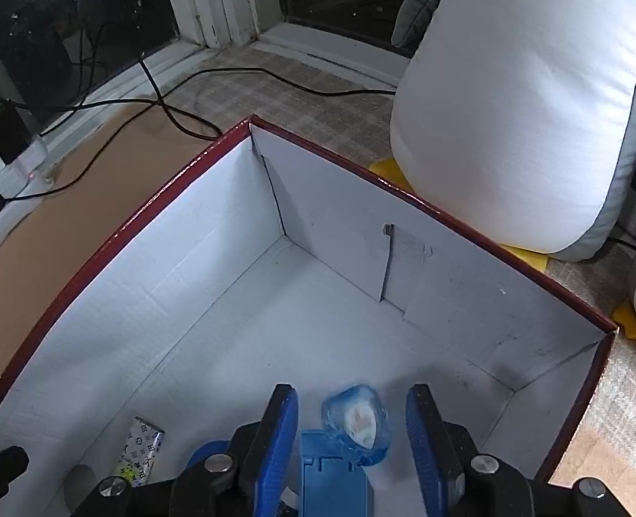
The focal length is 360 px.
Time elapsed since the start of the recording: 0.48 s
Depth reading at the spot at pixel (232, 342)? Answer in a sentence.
Measured from the camera, the spot at pixel (232, 342) is 8.6 inches away.

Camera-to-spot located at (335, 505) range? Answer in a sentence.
The depth at the spot located at (335, 505) is 6.0 inches.

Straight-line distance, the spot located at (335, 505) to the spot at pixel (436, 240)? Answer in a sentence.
The spot located at (335, 505) and the spot at pixel (436, 240) are 5.4 inches apart.

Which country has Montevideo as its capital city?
Uruguay.

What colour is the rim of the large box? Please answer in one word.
Red

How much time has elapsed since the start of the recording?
The elapsed time is 0.48 s.

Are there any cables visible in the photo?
Yes, black cables.

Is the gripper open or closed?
The gripper is open.

